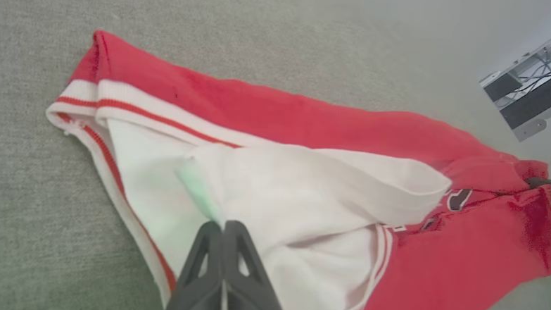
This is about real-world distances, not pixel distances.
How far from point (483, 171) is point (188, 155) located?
28.1cm

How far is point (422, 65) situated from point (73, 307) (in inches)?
16.22

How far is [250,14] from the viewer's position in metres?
0.256

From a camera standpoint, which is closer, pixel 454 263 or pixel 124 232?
pixel 124 232

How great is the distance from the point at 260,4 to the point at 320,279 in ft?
0.700

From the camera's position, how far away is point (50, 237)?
10.9cm

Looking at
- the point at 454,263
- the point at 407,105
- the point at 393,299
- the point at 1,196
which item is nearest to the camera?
the point at 1,196

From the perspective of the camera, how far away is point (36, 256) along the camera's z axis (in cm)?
10.4

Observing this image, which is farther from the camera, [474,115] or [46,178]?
[474,115]

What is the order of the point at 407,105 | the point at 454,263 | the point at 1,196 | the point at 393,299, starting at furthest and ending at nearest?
the point at 407,105
the point at 454,263
the point at 393,299
the point at 1,196

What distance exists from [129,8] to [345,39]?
0.655 feet

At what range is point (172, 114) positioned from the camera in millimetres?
150

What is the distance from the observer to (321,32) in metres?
0.306

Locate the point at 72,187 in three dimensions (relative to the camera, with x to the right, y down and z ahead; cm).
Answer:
(-7.7, 1.2, 12.1)

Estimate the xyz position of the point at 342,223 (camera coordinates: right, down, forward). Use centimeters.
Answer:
(3.1, 3.3, 17.0)

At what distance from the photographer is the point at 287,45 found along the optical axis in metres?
0.260

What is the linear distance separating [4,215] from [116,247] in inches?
1.53

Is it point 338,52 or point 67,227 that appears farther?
point 338,52

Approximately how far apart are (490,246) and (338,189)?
0.186 metres

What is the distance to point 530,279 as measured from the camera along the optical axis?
32.6 centimetres

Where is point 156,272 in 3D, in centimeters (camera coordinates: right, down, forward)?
(-4.4, 4.3, 12.1)

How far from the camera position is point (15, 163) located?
11.3cm

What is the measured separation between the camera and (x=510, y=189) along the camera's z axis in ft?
1.124
